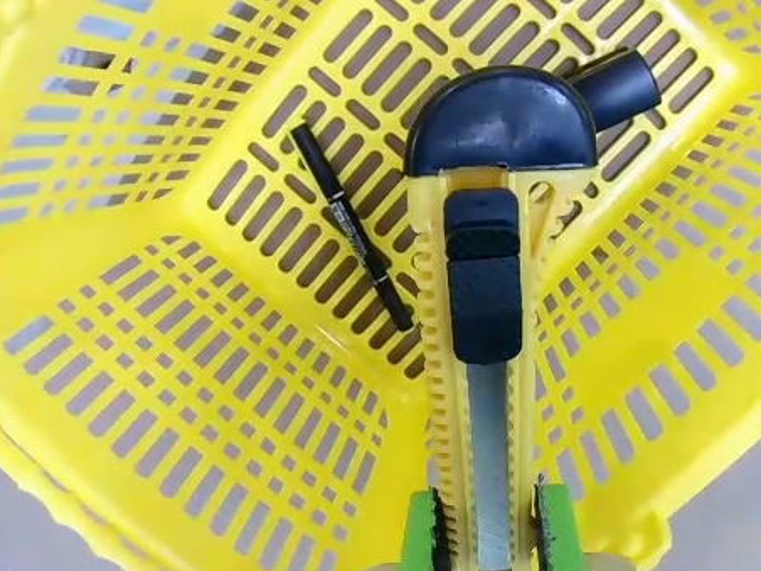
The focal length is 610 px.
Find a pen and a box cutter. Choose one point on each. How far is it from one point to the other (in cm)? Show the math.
Pen: at (351, 224), depth ≈ 31.8 cm
Box cutter: at (485, 329), depth ≈ 11.9 cm
Offset in the image plane ≈ 8.3 cm
Depth offset = 31.8 − 11.9 = 19.9 cm
Straight-line distance = √(offset in the image plane² + depth offset²) = √(8.3² + 19.9²) = 21.6 cm
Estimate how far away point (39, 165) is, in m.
0.19
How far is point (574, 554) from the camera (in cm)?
12.3
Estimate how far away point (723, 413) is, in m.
0.17
